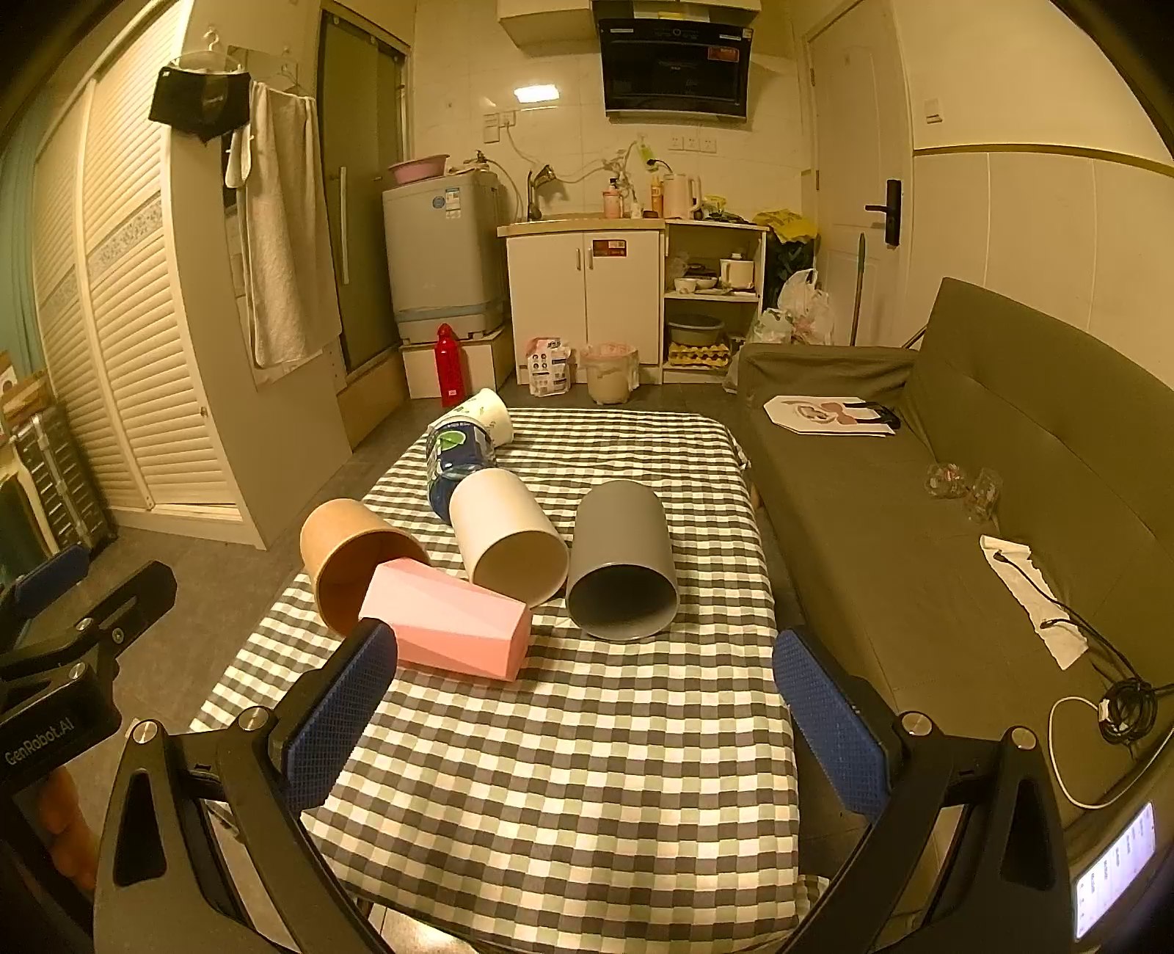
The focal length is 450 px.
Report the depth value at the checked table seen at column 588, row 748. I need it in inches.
8.8 inches
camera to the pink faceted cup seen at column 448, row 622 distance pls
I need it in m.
0.243 metres
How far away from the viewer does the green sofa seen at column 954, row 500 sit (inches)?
28.7 inches
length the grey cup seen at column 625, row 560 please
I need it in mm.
116 millimetres
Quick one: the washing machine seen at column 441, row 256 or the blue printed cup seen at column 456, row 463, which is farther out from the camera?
the washing machine
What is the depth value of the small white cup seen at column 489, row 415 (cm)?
49.0 centimetres
